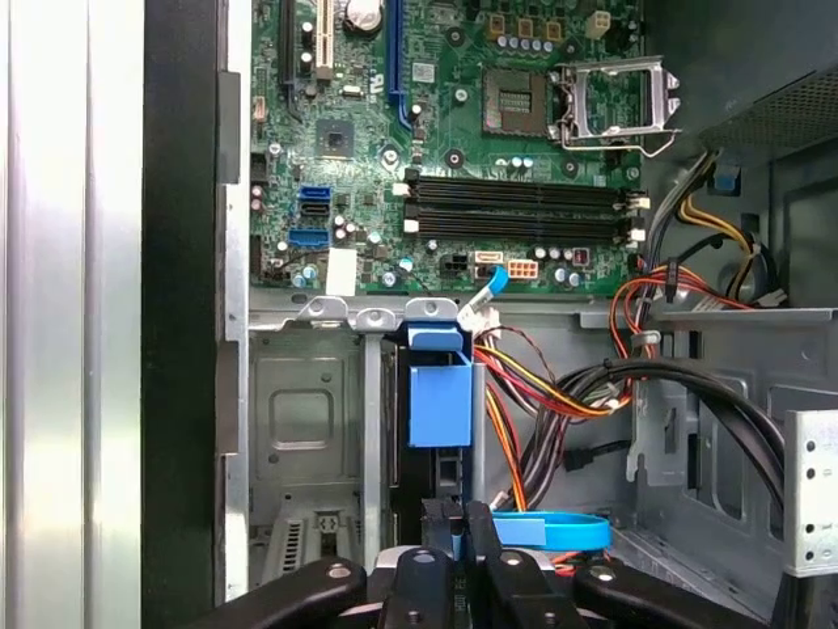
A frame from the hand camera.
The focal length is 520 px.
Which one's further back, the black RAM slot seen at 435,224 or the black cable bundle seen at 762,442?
The black RAM slot
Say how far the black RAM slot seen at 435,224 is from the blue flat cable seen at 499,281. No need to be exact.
~61 mm
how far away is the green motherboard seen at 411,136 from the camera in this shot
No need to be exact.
~314 mm
